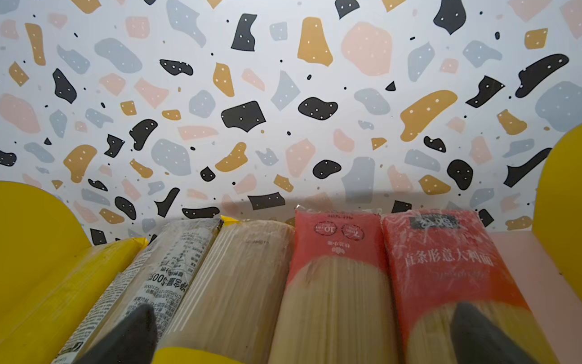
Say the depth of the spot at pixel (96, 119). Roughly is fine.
43 cm.

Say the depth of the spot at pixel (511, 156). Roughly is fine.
36 cm.

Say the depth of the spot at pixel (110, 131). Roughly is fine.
44 cm.

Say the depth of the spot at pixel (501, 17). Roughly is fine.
29 cm.

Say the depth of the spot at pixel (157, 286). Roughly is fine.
27 cm.

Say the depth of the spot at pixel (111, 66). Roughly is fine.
39 cm.

